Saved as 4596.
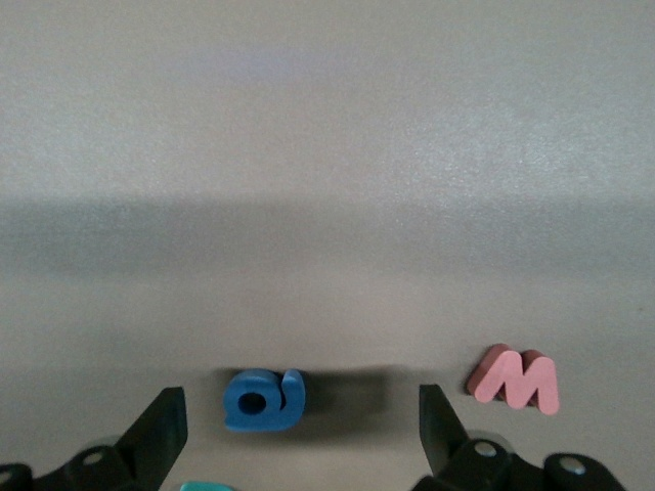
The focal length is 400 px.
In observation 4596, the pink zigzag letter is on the right.
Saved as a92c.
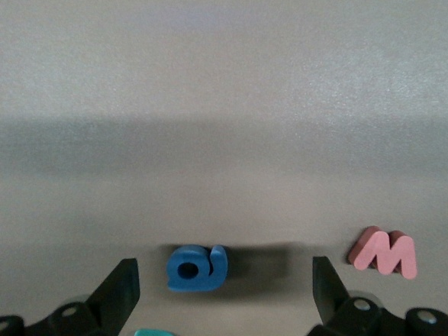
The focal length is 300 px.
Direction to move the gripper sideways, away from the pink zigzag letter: left.
